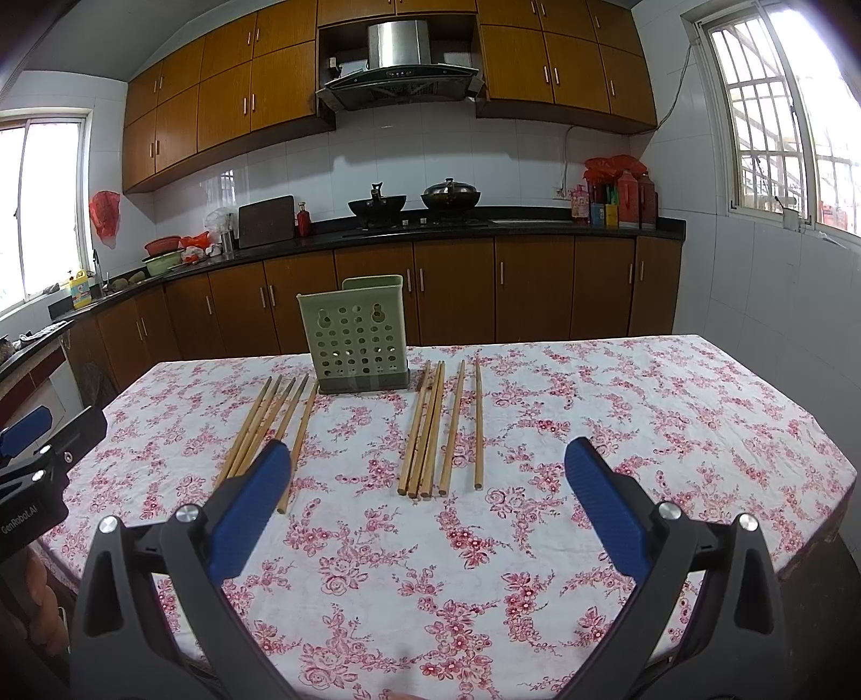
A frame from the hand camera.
**Question:** Across the image, toward the wooden chopstick at (461, 372), which way does the bamboo chopstick at (309, 404) need to go? Left or right?
A) left
B) right
**Answer:** B

**Question:** If the robot picked up the pale green perforated utensil holder at (354, 327) and carried it to the floral cloth at (471, 594), would that object end up farther from the camera or closer to it than where it started?
A) closer
B) farther
**Answer:** A

**Question:** Is a gripper opening of 2 in too small to fit around the pale green perforated utensil holder at (354, 327)?
A) No
B) Yes
**Answer:** B

**Question:** What depth direction, closer to the camera or farther from it, takes the floral cloth at (471, 594) to the bamboo chopstick at (309, 404)?
A) farther
B) closer
**Answer:** A

